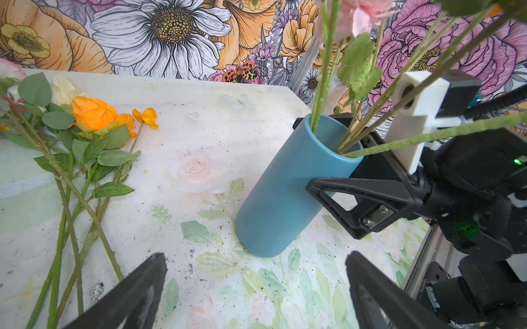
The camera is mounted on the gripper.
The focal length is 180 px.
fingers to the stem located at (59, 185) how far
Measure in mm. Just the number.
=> 302
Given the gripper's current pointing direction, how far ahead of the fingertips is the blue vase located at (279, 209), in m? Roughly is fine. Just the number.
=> 0.11
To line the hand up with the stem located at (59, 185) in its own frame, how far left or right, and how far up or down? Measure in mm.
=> 260 left and 53 down
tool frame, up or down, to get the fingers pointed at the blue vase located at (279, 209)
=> down
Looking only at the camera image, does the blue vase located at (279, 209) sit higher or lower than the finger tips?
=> higher
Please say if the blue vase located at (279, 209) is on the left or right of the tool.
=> right
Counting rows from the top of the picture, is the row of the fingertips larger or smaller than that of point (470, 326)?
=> smaller
